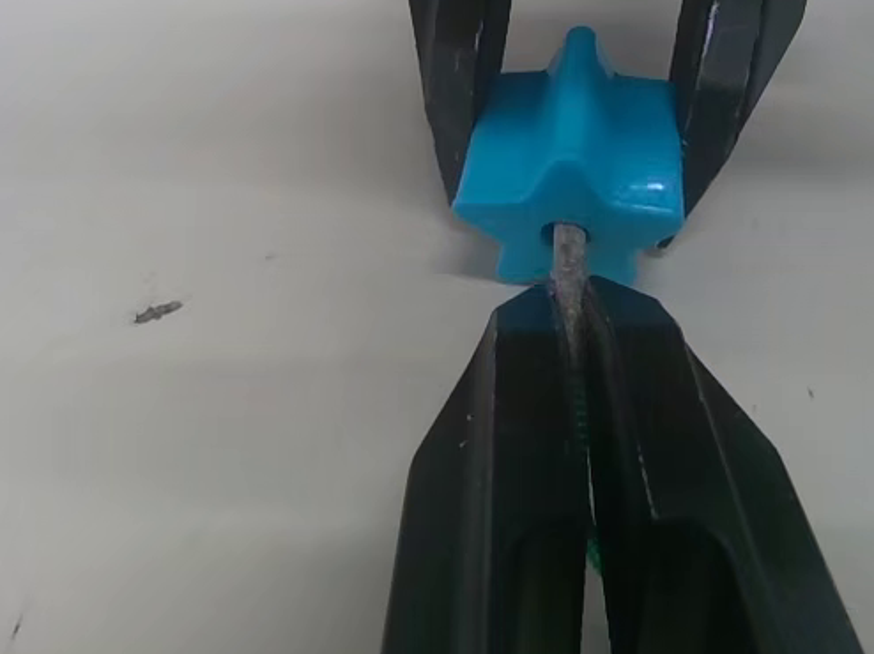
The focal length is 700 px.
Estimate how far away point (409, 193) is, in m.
0.134
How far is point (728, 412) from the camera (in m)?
0.068
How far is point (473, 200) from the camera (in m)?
0.106
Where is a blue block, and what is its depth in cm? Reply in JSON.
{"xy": [575, 163], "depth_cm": 9.9}
